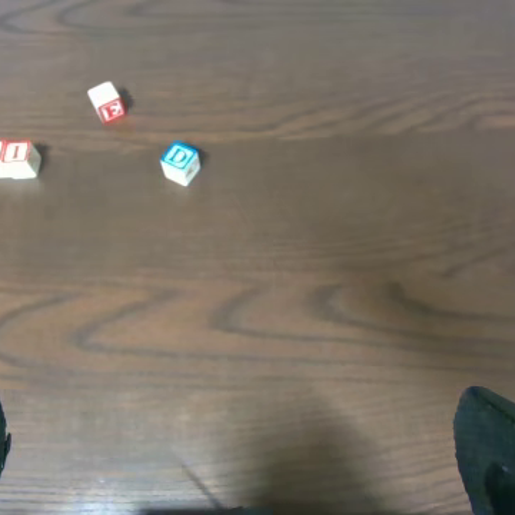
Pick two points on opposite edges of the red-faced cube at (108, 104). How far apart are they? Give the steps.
True size ~ 4.3 cm
Endpoints: (98, 85), (116, 119)
Size in pixels = sqrt((116 - 98)**2 + (119 - 85)**2) = 38 px
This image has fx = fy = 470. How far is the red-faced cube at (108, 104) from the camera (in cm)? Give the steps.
Depth = focal length * true size / size in pixels = 470 * 4.3 / 38 = 53.2 cm
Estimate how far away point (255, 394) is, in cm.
41.4
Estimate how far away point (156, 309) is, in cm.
45.5
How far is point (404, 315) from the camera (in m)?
0.433
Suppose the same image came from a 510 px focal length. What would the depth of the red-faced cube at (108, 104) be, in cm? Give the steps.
Depth = focal length * true size / size in pixels = 510 * 4.3 / 38 = 57.7 cm
